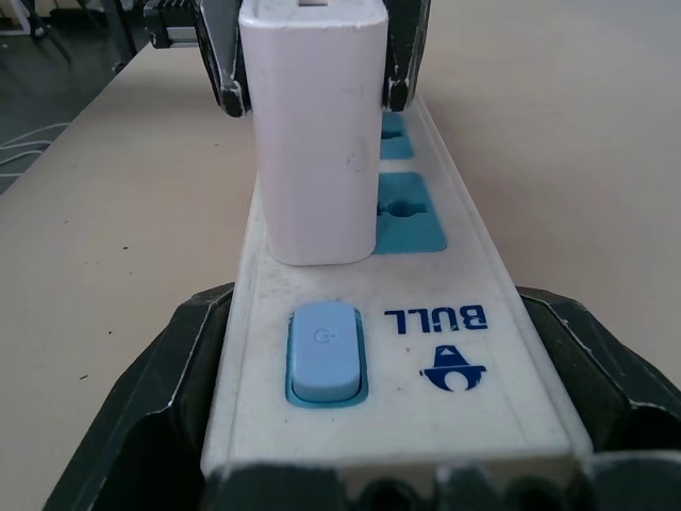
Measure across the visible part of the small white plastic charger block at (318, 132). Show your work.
True size: about 2.2 cm
Edge pixels: (255, 132), (380, 132)
Size in pixels = 380 - 255 = 125 px
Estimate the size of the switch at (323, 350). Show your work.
True size: about 1.7 cm
Edge pixels: (319, 302), (328, 402)
Size in pixels = sqrt((328 - 319)^2 + (402 - 302)^2) = 100 px
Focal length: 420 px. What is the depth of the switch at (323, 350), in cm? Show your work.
Distance from the camera = focal length * true size / size in pixels = 420 * 1.7 / 100 = 7.1 cm
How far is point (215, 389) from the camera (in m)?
0.066
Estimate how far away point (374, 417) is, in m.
0.063
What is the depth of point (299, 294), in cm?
8.0
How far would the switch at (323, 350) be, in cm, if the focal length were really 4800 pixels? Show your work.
Distance from the camera = focal length * true size / size in pixels = 4800 * 1.7 / 100 = 81.6 cm
